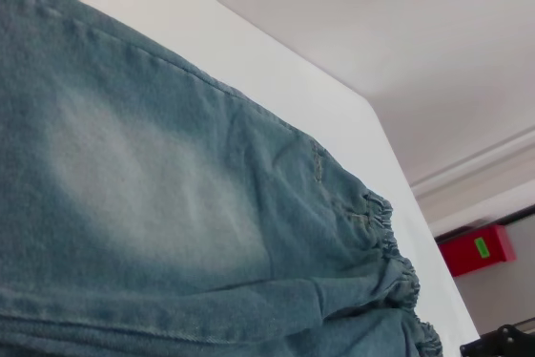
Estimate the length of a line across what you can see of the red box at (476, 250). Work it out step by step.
Physical span ≈ 15.7 cm
Edges: (471, 232), (482, 268)
Span in pixels = √((482 - 471)² + (268 - 232)²) = 38 px
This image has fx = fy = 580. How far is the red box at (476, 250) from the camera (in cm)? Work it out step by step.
Distance from the camera = focal length × physical span / span in pixels = 580 × 15.7 / 38 = 239.6 cm
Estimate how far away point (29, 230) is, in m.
0.24
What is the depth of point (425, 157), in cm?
127.4
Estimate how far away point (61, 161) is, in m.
0.27
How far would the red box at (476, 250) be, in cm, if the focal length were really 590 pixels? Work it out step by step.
Distance from the camera = focal length × physical span / span in pixels = 590 × 15.7 / 38 = 243.8 cm
